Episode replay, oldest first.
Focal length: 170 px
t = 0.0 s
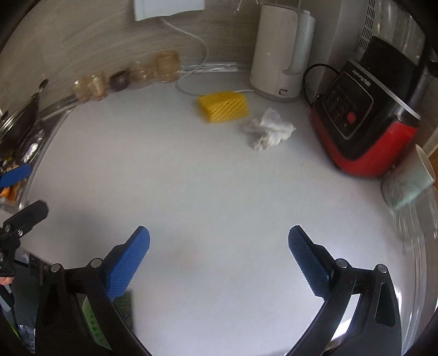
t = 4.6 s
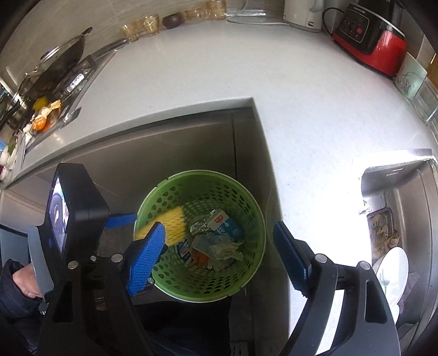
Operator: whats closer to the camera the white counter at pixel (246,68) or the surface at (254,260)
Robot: white counter at pixel (246,68)
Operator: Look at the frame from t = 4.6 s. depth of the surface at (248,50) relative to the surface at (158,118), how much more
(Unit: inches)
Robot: 1.6
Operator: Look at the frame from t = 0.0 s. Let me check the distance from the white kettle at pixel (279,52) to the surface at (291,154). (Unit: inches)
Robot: 9.1
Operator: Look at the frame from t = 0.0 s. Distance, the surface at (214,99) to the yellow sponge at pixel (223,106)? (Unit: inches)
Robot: 1.2
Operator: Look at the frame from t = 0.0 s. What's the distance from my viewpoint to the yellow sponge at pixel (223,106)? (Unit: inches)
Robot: 12.3
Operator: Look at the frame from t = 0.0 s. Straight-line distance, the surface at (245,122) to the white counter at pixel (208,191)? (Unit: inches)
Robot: 6.8
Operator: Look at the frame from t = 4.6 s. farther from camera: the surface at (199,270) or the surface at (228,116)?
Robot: surface at (199,270)
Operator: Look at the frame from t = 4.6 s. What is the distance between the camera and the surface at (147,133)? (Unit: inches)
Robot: 11.0
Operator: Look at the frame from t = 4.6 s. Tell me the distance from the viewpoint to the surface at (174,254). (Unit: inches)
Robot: 18.0
